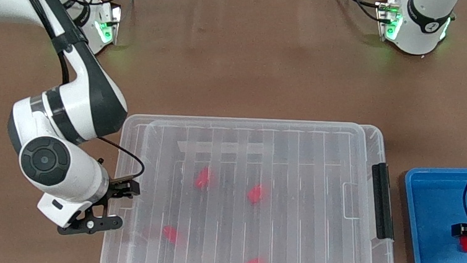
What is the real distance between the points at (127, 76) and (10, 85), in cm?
37.1
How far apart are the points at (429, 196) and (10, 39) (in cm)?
141.7
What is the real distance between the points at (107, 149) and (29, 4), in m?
0.623
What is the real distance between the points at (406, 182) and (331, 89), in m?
0.368
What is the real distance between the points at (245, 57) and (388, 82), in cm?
45.7
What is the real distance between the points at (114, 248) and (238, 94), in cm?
61.3
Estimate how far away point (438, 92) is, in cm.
123.6
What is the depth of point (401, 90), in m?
1.246
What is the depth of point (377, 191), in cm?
93.9
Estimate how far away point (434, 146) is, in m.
1.174
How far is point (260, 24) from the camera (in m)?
1.336
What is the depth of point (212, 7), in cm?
135.9
